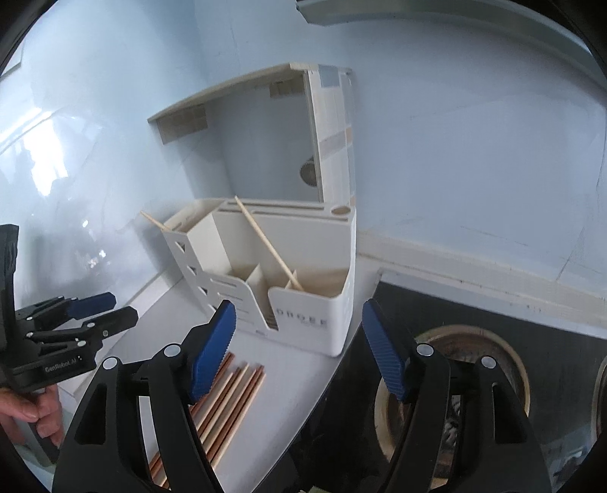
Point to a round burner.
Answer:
(466, 357)

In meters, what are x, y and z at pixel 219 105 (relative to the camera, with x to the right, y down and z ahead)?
(-0.160, -0.273, 0.365)

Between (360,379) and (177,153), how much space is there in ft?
1.48

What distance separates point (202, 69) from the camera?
324mm

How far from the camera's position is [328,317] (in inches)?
8.37

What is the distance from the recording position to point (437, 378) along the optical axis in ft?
0.18

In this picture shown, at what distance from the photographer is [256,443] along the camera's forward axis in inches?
7.31

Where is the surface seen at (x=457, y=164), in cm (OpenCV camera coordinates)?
(20.2, -11.1, 24.4)

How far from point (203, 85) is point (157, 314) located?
438 mm

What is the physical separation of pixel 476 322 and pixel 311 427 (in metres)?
0.25

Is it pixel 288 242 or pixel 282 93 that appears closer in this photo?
pixel 288 242

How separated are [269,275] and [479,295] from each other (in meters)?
0.32

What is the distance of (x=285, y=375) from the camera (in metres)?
0.25

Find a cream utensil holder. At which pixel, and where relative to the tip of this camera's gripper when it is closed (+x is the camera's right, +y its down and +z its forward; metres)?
(311, 243), offset (0.007, -0.041, 0.089)

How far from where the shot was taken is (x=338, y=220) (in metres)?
0.20

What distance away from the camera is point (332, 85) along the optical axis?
20.4 cm

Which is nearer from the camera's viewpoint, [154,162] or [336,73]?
[336,73]

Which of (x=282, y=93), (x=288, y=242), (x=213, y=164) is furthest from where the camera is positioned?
(x=213, y=164)

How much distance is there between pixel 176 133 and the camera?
335 mm
